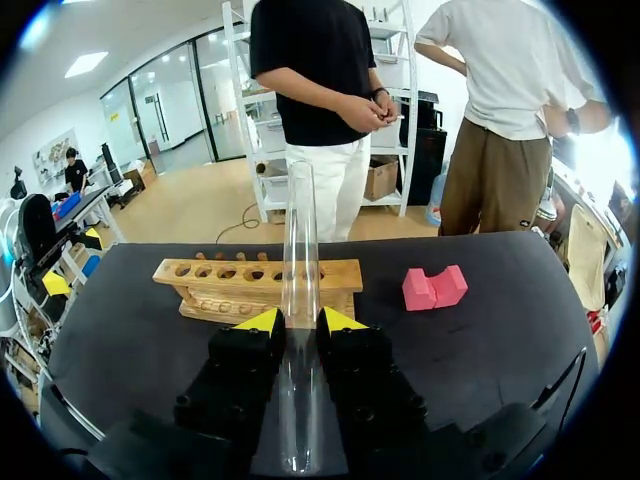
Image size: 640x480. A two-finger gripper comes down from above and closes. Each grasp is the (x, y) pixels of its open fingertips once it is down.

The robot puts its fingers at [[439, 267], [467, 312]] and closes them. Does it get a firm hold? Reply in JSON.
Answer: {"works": true}

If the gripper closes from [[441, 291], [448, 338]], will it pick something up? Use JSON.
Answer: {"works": false, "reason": "finger_hits_object"}

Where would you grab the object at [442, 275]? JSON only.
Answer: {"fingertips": [[430, 273], [438, 315]]}

